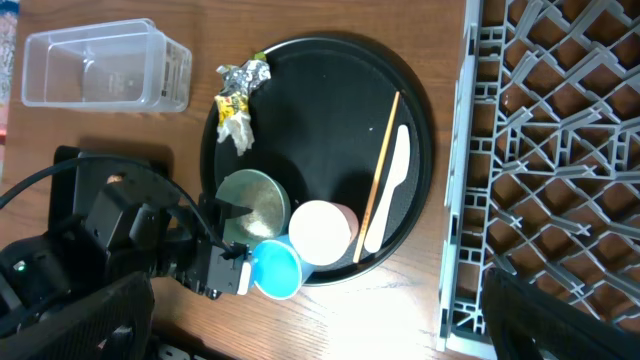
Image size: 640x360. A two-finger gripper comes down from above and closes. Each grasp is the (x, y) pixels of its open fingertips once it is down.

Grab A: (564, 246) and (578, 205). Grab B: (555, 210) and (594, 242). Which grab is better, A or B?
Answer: A

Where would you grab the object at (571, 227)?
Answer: [[573, 242], [580, 212]]

